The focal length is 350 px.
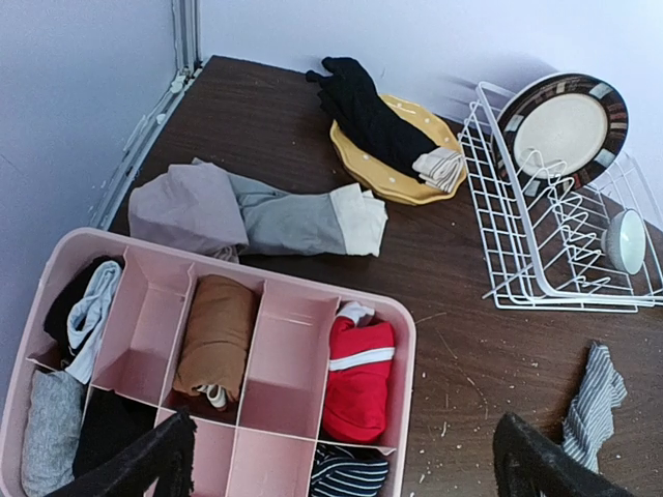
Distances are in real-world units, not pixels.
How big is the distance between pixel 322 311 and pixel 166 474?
22.7 cm

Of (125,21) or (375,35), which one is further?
(375,35)

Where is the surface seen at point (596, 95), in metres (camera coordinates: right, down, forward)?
(0.337, -0.215, 0.341)

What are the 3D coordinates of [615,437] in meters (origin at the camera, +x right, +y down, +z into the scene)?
(0.415, 0.271, 0.365)

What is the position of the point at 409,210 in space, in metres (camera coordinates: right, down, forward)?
(0.085, -0.060, 0.427)

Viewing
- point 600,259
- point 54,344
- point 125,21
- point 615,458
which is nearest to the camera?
point 54,344

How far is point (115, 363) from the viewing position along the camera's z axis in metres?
0.24

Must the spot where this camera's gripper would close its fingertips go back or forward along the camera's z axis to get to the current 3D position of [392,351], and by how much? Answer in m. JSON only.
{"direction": "forward", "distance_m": 0.174}

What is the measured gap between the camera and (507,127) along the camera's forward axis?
39.3 centimetres

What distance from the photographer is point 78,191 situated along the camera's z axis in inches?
12.36

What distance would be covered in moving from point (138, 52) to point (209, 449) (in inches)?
18.27

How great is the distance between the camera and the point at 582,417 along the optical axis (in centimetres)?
33.3

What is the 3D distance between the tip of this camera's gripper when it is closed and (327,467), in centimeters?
17.4

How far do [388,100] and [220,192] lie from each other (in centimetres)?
29.5

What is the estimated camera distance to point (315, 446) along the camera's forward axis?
233mm

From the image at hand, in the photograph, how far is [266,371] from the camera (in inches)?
12.11

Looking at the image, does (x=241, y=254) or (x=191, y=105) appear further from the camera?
(x=191, y=105)

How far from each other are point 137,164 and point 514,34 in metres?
0.54

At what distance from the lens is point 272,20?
0.41m

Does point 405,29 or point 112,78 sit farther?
point 405,29

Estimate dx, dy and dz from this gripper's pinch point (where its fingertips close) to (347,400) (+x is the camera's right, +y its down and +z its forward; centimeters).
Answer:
(0.4, 5.6, 15.8)

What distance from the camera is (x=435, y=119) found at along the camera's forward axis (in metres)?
0.48

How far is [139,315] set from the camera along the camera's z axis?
289 millimetres

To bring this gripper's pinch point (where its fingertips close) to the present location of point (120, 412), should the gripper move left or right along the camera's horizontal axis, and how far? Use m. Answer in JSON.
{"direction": "left", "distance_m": 0.160}

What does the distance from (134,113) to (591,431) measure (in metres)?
0.73

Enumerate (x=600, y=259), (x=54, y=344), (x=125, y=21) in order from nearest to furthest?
(x=54, y=344), (x=125, y=21), (x=600, y=259)

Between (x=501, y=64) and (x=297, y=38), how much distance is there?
30.4cm
